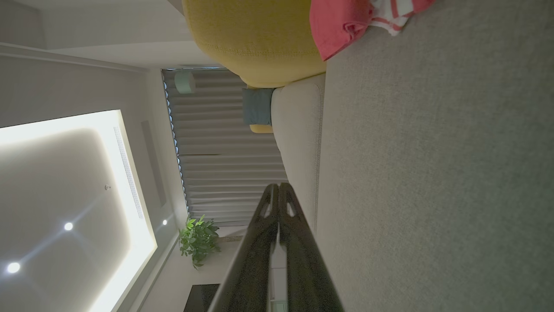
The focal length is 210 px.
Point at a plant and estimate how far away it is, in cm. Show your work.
Position in the image: (199, 236)
Edges: (181, 254), (215, 226)
Size in the image = √((215 − 181)² + (254 − 226)²) = 44 px
Physical size ≈ 73.6 cm
Depth = focal length × physical size / size in the image = 210 × 73.6 / 44 = 351.3 cm
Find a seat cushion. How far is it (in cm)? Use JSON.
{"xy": [299, 131], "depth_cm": 75.0}
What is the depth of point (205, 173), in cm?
405.3
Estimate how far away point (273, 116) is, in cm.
228.3
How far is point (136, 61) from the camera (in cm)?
252.8
